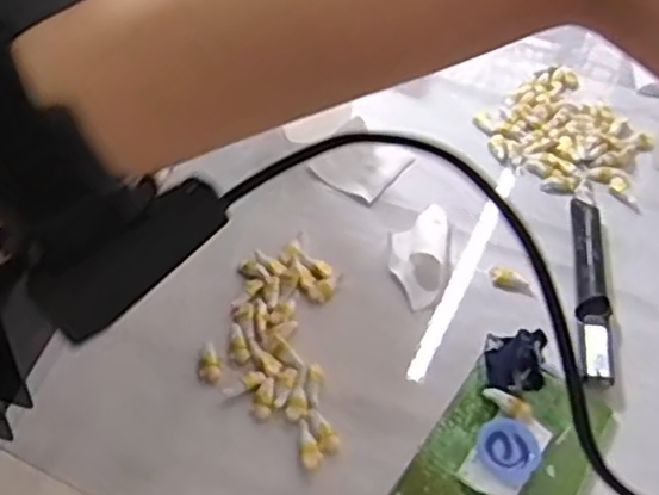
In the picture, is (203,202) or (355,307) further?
(355,307)

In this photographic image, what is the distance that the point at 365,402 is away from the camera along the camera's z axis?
37.7 centimetres

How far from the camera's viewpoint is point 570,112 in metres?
0.518

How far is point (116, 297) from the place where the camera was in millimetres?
276

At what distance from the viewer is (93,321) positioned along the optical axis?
273 millimetres

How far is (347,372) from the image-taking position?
1.262 feet

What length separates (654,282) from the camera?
0.432m

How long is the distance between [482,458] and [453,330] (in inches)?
2.82

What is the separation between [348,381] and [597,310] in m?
0.130

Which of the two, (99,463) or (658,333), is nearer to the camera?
(99,463)

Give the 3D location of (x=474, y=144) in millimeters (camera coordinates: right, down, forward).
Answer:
(89, -63, 497)

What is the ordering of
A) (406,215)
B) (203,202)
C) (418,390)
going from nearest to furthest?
1. (203,202)
2. (418,390)
3. (406,215)

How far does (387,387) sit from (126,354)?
0.408 ft

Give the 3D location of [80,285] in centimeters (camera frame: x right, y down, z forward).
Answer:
(-8.3, 1.3, 26.9)

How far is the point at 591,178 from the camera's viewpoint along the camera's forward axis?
480 millimetres

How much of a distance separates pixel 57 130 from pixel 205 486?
7.16 inches

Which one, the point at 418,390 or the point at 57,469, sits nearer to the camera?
the point at 57,469

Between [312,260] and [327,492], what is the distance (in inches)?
4.93

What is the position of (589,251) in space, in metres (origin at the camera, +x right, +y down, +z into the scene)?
(0.138, 0.002, 0.436)

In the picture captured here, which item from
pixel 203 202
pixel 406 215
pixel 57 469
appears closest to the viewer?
pixel 203 202

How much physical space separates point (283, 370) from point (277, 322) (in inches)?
1.06

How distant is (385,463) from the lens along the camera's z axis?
358mm

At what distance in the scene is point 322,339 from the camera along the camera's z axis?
0.394 meters
